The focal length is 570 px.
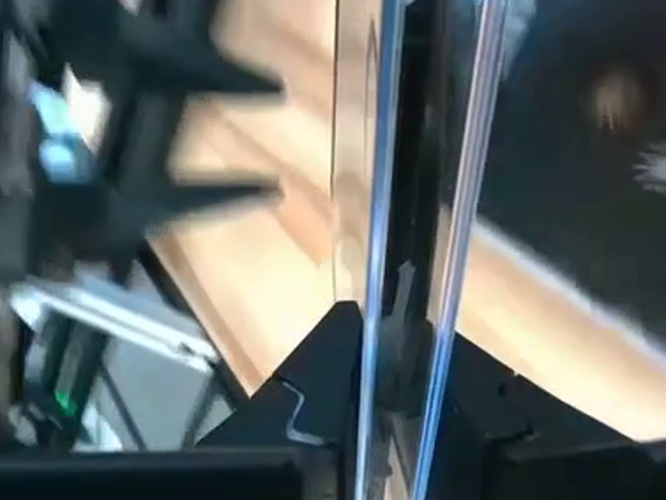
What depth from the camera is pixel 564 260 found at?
19.8 cm

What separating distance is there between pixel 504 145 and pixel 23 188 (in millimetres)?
158

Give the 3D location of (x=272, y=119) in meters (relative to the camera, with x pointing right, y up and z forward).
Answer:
(-0.032, 0.070, 0.306)

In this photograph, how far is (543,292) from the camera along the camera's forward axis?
0.204m

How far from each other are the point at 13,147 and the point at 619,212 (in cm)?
18.2

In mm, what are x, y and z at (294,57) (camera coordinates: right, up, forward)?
(-20, 98, 292)

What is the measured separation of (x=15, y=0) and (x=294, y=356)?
0.448 feet

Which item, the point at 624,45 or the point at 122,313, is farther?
the point at 122,313

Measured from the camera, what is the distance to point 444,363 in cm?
7.7

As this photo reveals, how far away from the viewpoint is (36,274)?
0.152 m

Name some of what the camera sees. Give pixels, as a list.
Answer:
- clear jewel case (393,131)

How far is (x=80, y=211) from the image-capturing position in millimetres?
158

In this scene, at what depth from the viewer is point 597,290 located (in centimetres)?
19.0

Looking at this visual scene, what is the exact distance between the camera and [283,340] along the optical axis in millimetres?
309

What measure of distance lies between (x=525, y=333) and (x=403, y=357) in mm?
137

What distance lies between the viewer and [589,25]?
18.6 cm

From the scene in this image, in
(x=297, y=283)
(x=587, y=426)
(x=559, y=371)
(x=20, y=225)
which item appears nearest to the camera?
(x=587, y=426)

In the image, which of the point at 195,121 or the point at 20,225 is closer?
the point at 20,225
